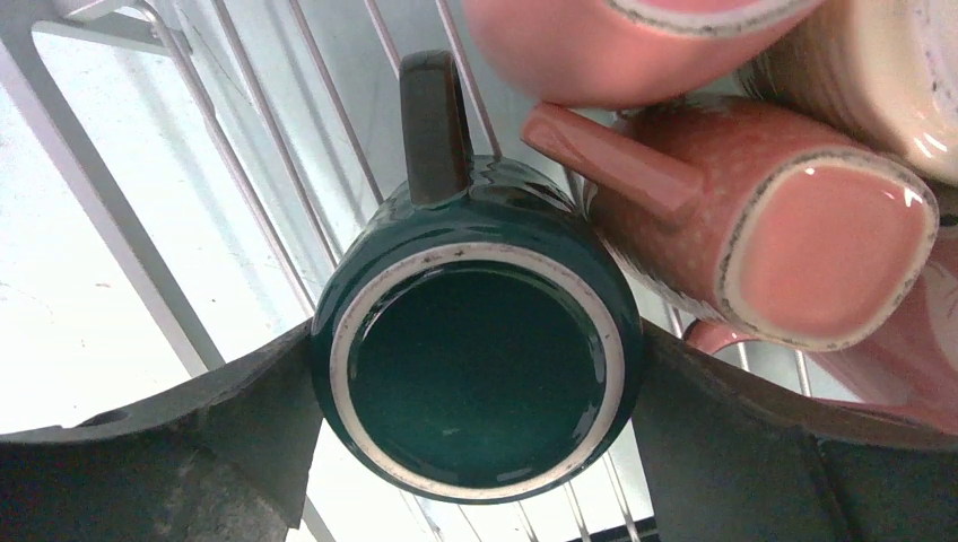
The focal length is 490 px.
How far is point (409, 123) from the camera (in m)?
0.119
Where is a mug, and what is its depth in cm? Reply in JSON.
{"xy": [480, 347], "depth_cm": 11.4}
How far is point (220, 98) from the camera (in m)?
0.217
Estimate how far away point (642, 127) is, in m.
0.136
